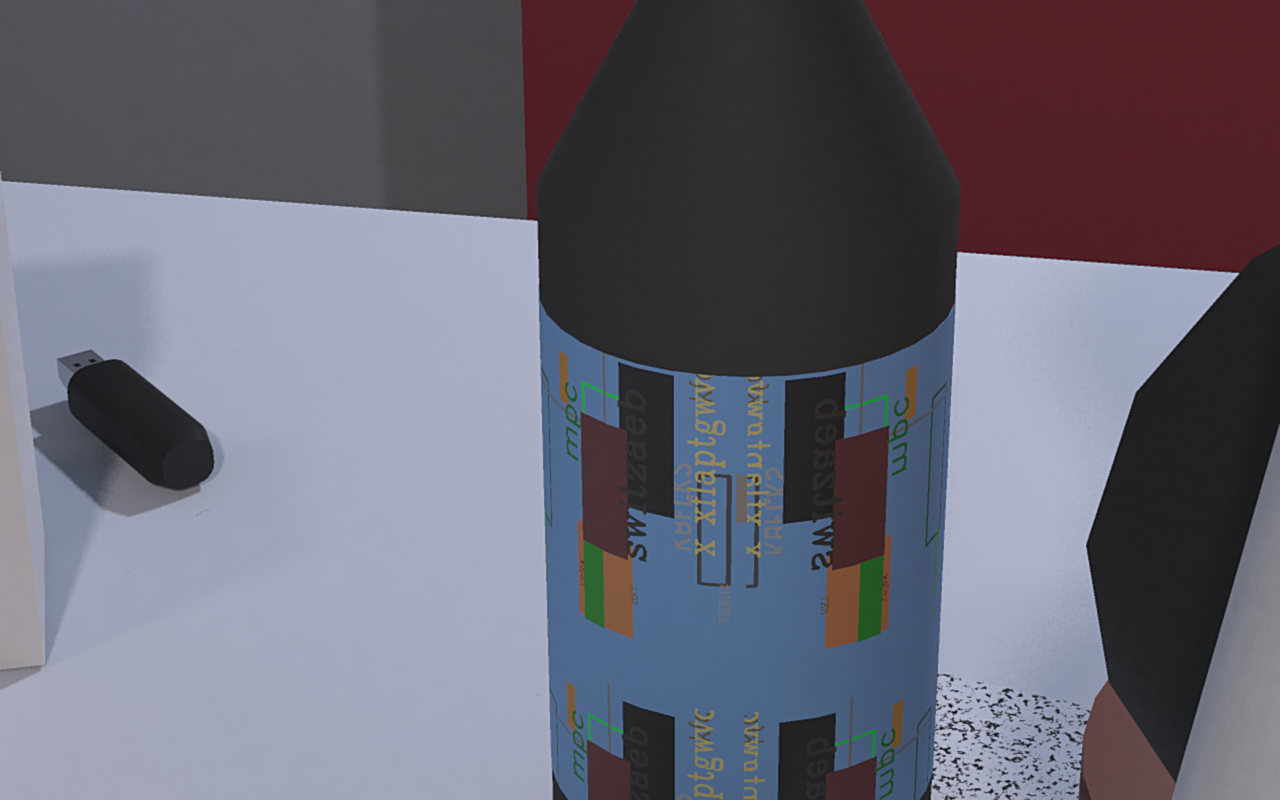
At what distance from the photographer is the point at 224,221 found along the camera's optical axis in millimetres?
664

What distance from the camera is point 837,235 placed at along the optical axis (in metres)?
0.359

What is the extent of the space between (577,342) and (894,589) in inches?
2.33

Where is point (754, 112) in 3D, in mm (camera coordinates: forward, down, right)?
(358, -38, 15)

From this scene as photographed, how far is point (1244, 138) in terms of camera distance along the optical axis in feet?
6.598

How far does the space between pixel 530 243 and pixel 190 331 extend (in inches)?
3.52

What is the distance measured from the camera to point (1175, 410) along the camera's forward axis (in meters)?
0.201

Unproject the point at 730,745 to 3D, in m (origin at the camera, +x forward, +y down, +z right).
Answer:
(0.391, 0.050, 0.013)

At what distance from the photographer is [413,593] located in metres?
0.502

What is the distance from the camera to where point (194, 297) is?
62.3cm

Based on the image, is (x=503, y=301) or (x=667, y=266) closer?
(x=667, y=266)

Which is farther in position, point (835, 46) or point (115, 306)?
point (115, 306)

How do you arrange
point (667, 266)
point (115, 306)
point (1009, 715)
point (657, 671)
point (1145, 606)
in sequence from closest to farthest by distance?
point (1145, 606)
point (667, 266)
point (657, 671)
point (1009, 715)
point (115, 306)

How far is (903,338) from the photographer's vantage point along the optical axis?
371 millimetres

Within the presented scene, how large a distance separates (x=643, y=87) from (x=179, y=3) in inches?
86.82

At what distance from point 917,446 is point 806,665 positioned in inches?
1.39

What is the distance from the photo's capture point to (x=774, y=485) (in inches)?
14.63

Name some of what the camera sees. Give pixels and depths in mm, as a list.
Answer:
- plug [136, 420]: 539 mm
